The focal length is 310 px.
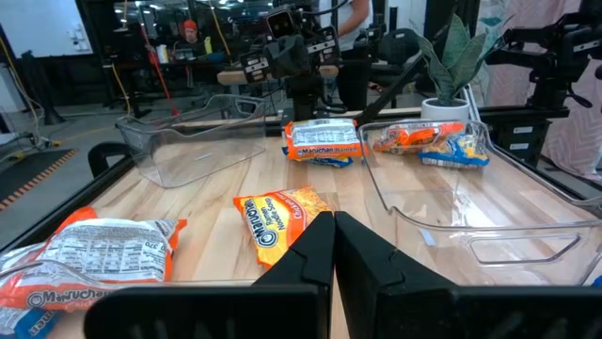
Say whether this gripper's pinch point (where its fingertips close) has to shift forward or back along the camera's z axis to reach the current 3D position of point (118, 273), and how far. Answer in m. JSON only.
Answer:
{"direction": "forward", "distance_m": 0.196}

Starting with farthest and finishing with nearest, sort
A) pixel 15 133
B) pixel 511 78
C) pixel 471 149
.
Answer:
pixel 15 133 → pixel 511 78 → pixel 471 149

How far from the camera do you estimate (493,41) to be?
0.564 m

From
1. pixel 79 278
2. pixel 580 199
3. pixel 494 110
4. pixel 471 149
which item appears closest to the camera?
pixel 79 278

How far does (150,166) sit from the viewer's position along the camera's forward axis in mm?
545

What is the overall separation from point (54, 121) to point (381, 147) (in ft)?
17.001

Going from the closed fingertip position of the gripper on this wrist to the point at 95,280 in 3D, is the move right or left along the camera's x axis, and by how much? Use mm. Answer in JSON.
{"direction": "left", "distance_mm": 213}

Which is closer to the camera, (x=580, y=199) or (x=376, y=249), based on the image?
(x=376, y=249)

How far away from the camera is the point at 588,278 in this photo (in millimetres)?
303

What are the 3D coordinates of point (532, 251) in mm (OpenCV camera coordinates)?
(261, 90, 343)

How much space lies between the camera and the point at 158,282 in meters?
0.316

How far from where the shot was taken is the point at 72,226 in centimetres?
31.5

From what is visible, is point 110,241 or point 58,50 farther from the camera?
point 58,50

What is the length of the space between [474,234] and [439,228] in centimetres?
4.5

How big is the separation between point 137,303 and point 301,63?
54.0cm

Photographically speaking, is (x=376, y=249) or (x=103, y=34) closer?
(x=376, y=249)

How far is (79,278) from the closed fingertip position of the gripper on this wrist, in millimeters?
292

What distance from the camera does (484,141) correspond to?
0.562 m

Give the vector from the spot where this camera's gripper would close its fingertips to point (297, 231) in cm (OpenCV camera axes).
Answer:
(-1.7, 4.8, 24.3)

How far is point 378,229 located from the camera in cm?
39.9

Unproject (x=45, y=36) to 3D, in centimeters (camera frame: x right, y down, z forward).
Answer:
(-358.2, -189.0, 418.2)

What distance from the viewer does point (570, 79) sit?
2.322ft

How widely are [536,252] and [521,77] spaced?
3068 mm

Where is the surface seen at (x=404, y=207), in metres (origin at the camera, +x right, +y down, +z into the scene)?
(0.147, 0.051, 0.443)

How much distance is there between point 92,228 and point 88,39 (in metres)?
5.118

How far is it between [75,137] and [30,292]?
4166 mm

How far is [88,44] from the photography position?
4.336 metres
